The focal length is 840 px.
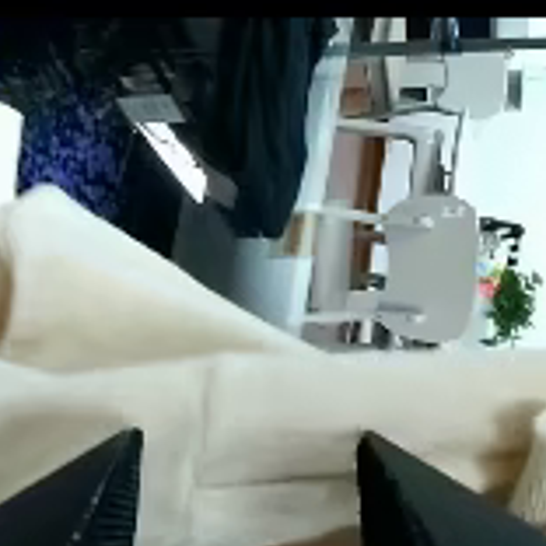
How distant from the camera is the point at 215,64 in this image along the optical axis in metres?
0.822

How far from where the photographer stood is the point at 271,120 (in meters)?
0.864

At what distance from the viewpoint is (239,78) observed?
2.679 feet

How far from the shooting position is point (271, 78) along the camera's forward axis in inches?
33.81

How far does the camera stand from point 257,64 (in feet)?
2.761

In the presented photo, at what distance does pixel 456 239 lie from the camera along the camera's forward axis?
2.859 m

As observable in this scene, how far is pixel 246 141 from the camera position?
83.0 centimetres

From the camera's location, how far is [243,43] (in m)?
0.815

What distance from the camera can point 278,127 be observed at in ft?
2.856
